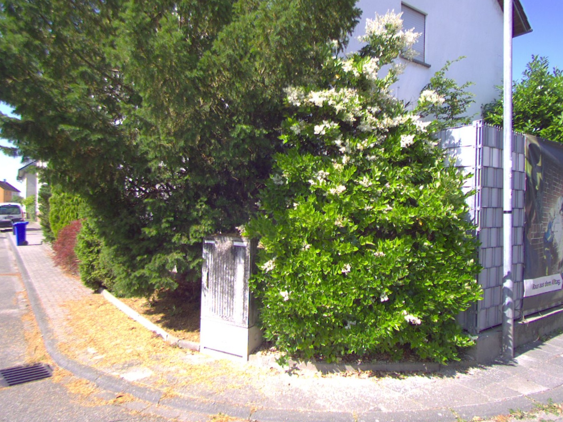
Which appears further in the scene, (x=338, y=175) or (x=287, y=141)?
(x=287, y=141)

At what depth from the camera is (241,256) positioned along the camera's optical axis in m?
3.97

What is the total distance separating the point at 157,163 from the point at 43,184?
163 cm

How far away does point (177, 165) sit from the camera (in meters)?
3.75

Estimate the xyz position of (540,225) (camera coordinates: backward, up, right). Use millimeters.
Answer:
(-4759, -161, 3042)

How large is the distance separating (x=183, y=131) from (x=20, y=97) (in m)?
1.50

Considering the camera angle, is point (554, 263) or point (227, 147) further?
point (554, 263)

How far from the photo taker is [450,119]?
9.31 metres

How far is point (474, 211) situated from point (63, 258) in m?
8.50

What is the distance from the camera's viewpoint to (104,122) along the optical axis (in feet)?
12.5

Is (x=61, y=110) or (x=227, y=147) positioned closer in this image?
(x=227, y=147)

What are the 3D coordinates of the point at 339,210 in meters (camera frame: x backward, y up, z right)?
(-3.52, 0.00, 0.51)

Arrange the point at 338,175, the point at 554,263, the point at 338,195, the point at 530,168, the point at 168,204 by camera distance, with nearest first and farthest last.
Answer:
the point at 338,195 < the point at 338,175 < the point at 168,204 < the point at 530,168 < the point at 554,263

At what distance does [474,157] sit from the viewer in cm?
407

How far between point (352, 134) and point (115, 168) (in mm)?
2596

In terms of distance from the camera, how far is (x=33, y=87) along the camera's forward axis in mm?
3805

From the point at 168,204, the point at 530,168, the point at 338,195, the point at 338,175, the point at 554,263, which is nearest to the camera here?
the point at 338,195

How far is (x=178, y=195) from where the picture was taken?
166 inches

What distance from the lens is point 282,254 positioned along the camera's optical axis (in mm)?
3851

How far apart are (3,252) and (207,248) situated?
13.1 metres

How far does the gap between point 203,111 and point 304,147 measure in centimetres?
111

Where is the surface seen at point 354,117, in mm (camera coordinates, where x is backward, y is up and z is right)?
(-3818, 864, 692)

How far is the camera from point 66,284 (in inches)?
309
